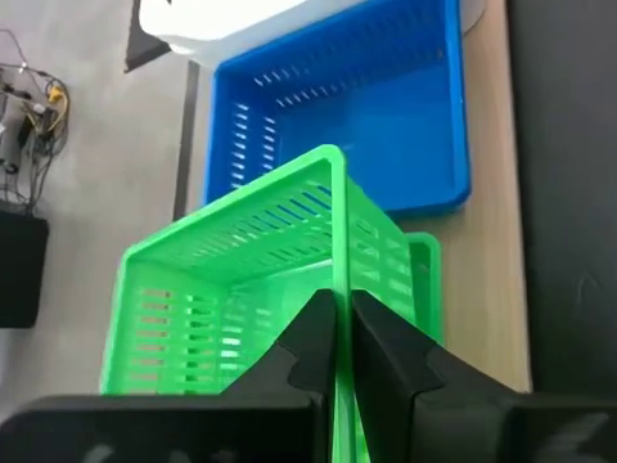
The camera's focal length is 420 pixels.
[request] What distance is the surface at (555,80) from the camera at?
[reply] Its depth is about 265 mm.
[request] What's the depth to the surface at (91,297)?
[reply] About 1943 mm.
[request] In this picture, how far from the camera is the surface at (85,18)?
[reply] It's roughly 2456 mm from the lens.
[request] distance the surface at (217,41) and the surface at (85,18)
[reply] About 2800 mm, straight-line.
